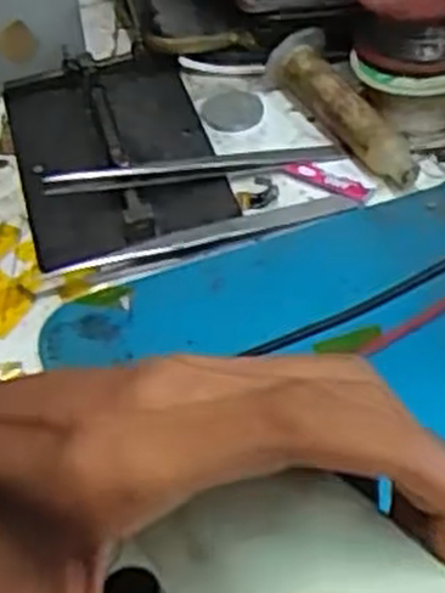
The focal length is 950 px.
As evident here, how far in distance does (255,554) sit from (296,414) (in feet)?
0.21

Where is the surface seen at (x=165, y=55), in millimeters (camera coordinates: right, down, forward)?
(-26, -111, 430)

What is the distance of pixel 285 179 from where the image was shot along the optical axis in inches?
15.01

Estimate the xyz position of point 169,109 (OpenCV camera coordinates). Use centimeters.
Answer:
(-2.4, -8.4, 42.0)

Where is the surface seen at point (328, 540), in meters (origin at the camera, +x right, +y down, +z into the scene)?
(0.025, 0.057, 0.233)

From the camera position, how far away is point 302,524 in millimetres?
239

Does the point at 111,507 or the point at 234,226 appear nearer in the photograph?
the point at 111,507

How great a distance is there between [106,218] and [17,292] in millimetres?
48

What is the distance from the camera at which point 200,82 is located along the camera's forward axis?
431mm

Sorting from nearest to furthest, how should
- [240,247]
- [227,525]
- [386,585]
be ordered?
[386,585]
[227,525]
[240,247]

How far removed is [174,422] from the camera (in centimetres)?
19.4

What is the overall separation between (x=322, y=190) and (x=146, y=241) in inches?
3.00

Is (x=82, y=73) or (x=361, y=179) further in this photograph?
(x=82, y=73)

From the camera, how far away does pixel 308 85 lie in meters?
0.40

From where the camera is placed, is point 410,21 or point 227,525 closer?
point 227,525

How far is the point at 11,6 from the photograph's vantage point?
1.309 ft

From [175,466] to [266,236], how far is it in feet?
0.60

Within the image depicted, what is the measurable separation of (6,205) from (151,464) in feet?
0.71

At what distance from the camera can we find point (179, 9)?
17.37 inches

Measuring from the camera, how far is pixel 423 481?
7.25 inches

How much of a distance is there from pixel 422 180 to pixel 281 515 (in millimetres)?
177

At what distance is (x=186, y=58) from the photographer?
431mm

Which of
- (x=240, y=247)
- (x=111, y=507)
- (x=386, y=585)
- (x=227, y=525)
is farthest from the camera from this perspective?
(x=240, y=247)
